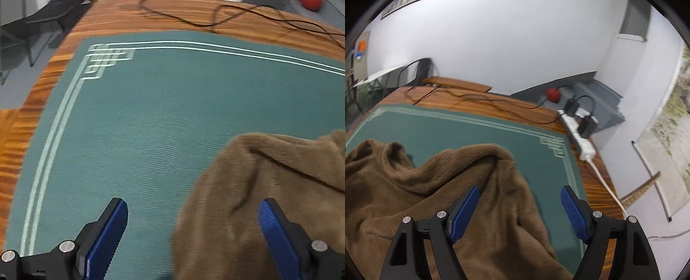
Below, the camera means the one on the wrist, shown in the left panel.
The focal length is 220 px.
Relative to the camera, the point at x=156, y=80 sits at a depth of 27.8 centimetres.
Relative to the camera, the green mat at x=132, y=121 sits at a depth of 24.3 centimetres.
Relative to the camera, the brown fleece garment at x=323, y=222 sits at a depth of 15.7 centimetres.
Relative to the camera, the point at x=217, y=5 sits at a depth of 42.2 centimetres.
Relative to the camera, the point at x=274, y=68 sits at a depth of 29.7 centimetres.
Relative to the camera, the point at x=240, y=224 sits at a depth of 17.4 centimetres.
